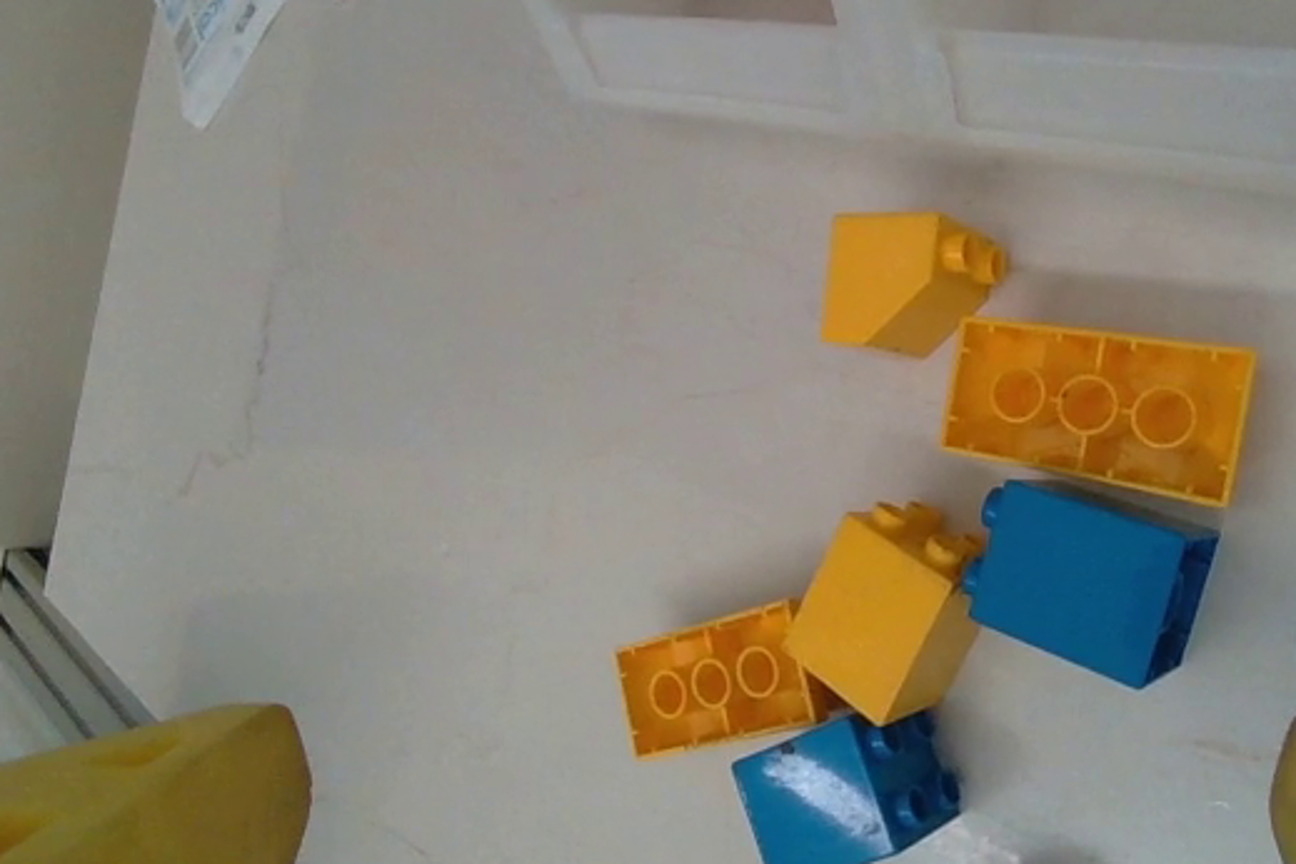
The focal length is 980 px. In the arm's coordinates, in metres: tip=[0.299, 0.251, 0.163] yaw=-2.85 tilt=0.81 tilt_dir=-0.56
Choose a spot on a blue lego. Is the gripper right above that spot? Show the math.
Blue lego: pixel (1089, 580)
Spot straight below the gripper: (1134, 636)
Gap right in the picture ~ -0.008 m
Gap up in the picture ~ 0.011 m
Picture right, in the arm's axes = (cos(yaw), sin(yaw)) = (cos(-2.85), sin(-2.85)) = (-0.958, -0.287)
Picture up, in the arm's axes = (-sin(yaw), cos(yaw)) = (0.287, -0.958)
Move = gap right * picture right + gap up * picture up = -0.008 * (-0.958, -0.287) + 0.011 * (0.287, -0.958) = (0.011, -0.008) m
New position = tip + move = (0.299, 0.251) + (0.011, -0.008) = (0.310, 0.243) m
Length of the move = sqrt(0.011**2 + (-0.008)**2) = 0.014 m
Lined up (within 0.02 m)? 0.014 < 0.02, so yes
